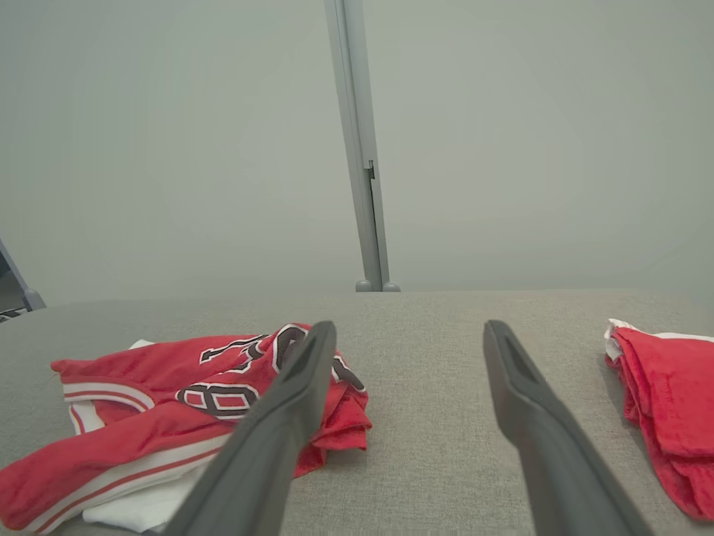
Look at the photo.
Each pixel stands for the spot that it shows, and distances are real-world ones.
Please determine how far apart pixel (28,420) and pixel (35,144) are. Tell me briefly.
Just about 81.2 centimetres.
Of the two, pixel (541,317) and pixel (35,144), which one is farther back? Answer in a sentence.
Pixel (35,144) is the farther one.
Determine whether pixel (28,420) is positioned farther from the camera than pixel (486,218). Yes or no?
No.
